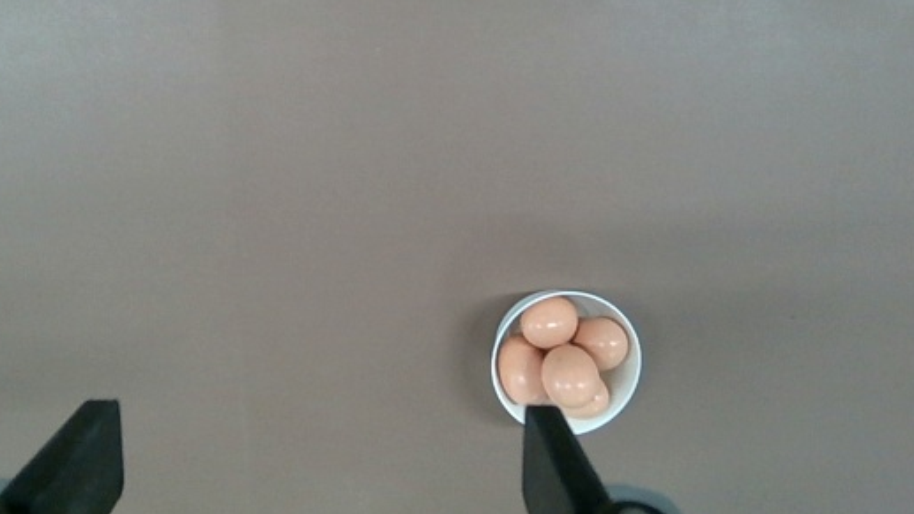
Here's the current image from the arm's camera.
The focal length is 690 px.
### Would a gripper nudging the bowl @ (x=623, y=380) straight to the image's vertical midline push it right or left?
left

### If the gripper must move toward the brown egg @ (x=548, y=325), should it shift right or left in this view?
right

